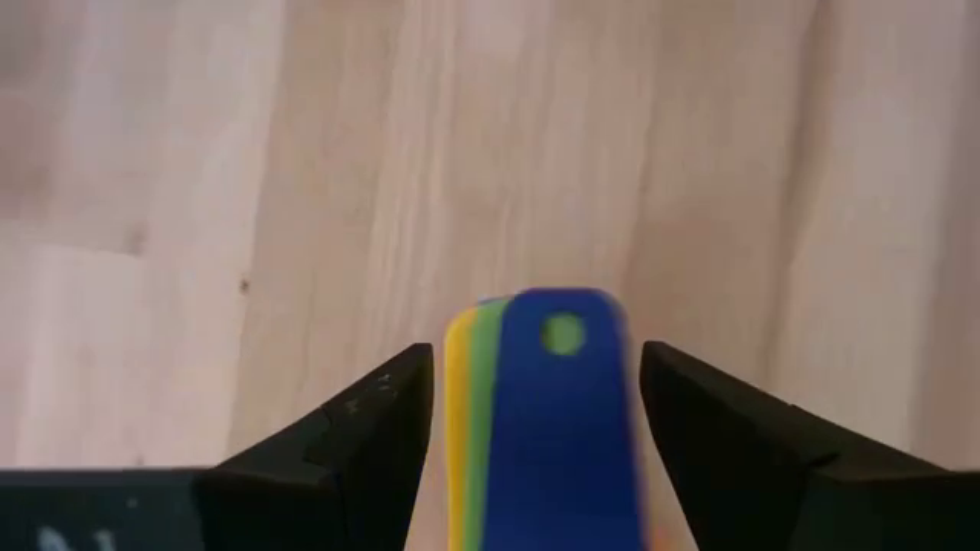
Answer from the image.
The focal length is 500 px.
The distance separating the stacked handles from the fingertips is 1.1 centimeters.
